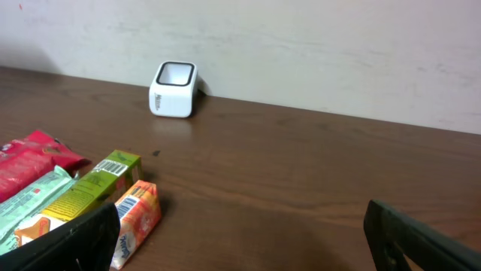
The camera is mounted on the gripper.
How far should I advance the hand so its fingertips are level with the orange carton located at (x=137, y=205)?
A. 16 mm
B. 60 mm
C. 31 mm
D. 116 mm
D
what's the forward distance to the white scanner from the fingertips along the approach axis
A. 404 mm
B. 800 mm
A
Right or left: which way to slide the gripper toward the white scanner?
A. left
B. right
A
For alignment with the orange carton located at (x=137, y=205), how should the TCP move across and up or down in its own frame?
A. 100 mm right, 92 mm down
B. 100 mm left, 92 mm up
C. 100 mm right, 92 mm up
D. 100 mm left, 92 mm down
D
